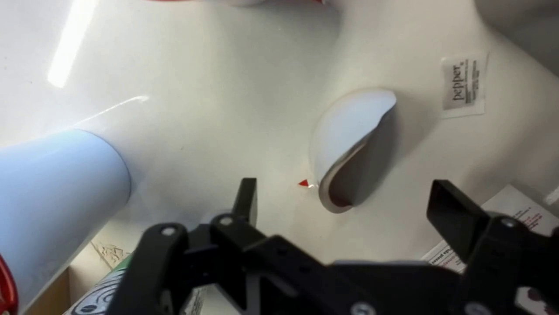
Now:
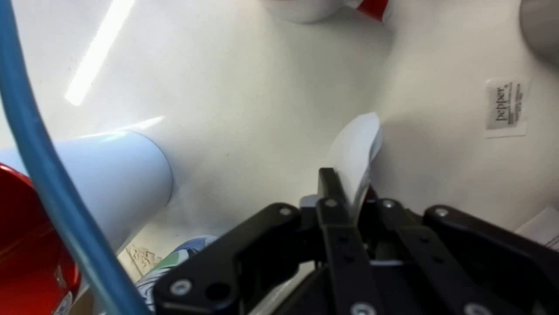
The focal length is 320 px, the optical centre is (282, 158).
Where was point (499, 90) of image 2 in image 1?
[455, 68]
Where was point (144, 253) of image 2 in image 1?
[112, 250]
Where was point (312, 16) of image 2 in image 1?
[252, 0]
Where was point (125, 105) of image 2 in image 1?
[70, 103]
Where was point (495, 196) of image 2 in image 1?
[455, 176]
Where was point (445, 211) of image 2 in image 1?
on the gripper
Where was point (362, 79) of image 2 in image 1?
[312, 63]
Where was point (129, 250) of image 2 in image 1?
[97, 247]
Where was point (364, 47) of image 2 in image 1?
[311, 29]
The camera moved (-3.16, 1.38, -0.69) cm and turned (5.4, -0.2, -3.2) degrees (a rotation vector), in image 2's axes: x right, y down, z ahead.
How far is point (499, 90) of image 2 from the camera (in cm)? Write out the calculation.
Same point in image 1: (455, 68)
Lens distortion: small
Without the rotation = (455, 68) rotated by (-5.4, 0.2, 3.2) degrees = (457, 109)
Shift in x = 457 - 499 = -42 px
Pixels from centre = 457 - 282 = 175 px
Depth = (focal length * move right - pixels from centre * move ahead) / shift = (320 * (-3.16) - 175 * (-0.69)) / (-42) = (-1011.2 - (-120.75)) / (-42) = -890.45 / (-42) = 21.2 cm
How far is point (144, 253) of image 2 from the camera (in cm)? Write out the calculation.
Same point in image 1: (112, 250)
Lens distortion: small
Without the rotation = (112, 250) rotated by (-5.4, 0.2, 3.2) degrees = (102, 273)
Shift in x = 102 - 144 = -42 px
Pixels from centre = 102 - 282 = -180 px
Depth = (focal length * move right - pixels from centre * move ahead) / shift = (320 * (-3.16) - (-180) * (-0.69)) / (-42) = (-1011.2 - 124.2) / (-42) = -1135.4 / (-42) = 27.0 cm
